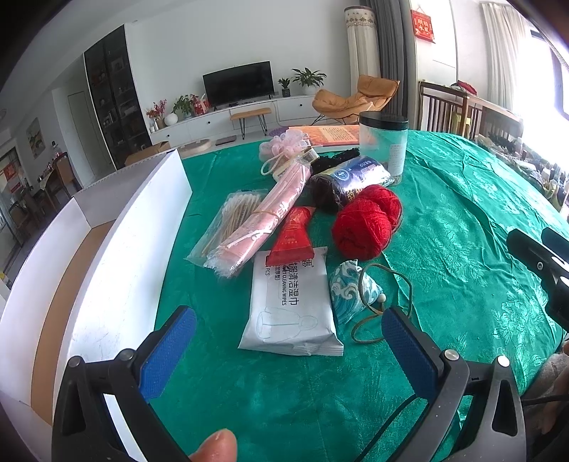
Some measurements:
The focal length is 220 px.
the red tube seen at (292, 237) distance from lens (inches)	8.3
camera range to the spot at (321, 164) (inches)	12.0
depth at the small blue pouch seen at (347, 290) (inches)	6.7
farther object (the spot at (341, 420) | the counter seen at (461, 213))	counter seen at (461, 213)
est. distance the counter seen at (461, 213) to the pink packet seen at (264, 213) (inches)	11.9
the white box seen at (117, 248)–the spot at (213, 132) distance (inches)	108.8
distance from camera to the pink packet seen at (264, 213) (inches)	8.9
